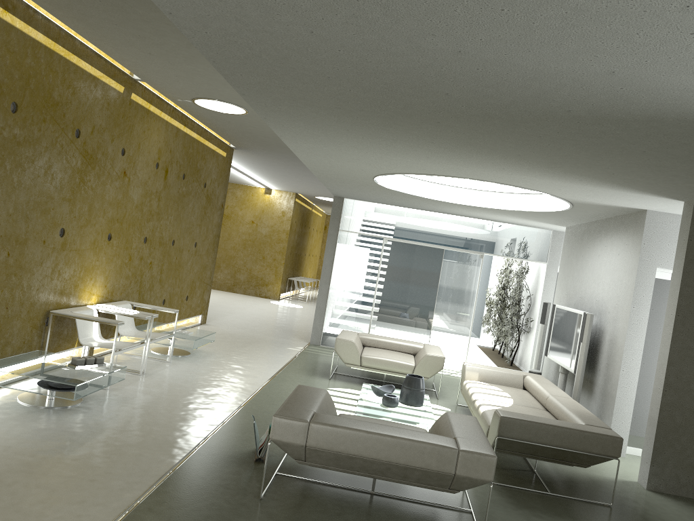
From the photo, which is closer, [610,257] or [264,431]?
[264,431]

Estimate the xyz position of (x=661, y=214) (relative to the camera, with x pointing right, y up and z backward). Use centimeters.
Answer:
(342, 50, -653)

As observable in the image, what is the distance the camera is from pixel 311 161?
7.06 meters

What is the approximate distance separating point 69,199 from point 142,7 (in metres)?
2.31

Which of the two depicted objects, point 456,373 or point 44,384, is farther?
point 456,373

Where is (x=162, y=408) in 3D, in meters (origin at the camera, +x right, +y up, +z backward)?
(-1.71, -1.38, -5.60)

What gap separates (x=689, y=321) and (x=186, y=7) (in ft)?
16.5

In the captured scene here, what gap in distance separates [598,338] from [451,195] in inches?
112

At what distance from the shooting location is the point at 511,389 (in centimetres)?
717

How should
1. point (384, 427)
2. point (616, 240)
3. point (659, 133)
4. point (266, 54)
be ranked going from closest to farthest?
point (266, 54) → point (659, 133) → point (384, 427) → point (616, 240)

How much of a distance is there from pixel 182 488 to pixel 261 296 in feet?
47.0

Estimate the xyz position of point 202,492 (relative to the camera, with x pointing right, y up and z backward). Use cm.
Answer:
(-94, -152, -393)

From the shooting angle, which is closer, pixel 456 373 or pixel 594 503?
pixel 594 503

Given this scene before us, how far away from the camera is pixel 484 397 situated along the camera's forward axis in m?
6.44

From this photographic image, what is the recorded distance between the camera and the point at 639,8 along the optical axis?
2.10 metres

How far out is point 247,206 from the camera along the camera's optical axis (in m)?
18.2

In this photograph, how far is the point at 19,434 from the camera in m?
4.41

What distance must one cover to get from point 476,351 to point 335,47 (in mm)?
11077

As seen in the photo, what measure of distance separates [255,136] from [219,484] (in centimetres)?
644

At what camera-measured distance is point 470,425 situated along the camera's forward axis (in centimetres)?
451

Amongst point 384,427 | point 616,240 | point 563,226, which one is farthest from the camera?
point 563,226

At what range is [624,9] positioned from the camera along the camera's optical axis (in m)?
2.13

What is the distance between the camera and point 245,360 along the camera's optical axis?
8.43 meters
